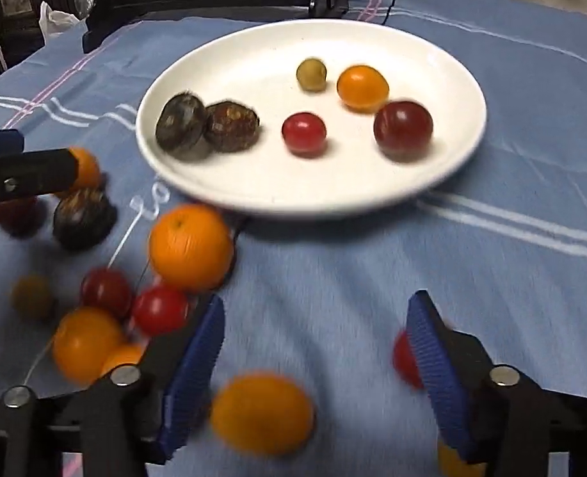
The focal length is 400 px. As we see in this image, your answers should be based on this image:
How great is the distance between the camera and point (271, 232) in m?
0.226

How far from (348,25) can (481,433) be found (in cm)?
36.4

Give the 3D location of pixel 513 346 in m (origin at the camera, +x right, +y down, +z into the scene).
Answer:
(0.106, 0.055, 0.167)

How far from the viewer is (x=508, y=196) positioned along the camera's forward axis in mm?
227

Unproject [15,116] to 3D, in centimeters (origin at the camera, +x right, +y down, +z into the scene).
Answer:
(-32.8, -13.2, 36.1)

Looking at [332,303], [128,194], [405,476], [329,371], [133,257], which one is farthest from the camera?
[128,194]

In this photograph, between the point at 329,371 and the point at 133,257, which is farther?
the point at 133,257

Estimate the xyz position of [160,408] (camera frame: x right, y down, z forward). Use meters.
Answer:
(-0.027, 0.035, 0.072)

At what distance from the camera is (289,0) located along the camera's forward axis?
15.71 inches

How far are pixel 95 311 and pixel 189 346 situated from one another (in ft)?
0.355

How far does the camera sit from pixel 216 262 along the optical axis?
0.631 ft

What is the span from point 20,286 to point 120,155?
0.136 m

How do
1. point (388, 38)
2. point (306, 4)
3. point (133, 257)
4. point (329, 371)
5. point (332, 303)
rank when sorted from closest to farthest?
point (329, 371) → point (332, 303) → point (133, 257) → point (388, 38) → point (306, 4)

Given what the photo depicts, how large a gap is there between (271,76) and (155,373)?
30.7cm

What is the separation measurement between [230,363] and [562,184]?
0.240 meters

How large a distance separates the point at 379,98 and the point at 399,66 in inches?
2.76

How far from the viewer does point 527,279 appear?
18.8 cm

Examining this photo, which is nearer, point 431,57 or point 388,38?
point 431,57

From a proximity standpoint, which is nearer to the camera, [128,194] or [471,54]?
[128,194]

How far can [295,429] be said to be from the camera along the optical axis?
136 mm

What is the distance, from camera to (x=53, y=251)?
23.4cm

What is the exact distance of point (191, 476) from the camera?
14.6 cm

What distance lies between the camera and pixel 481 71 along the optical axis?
1.073 feet
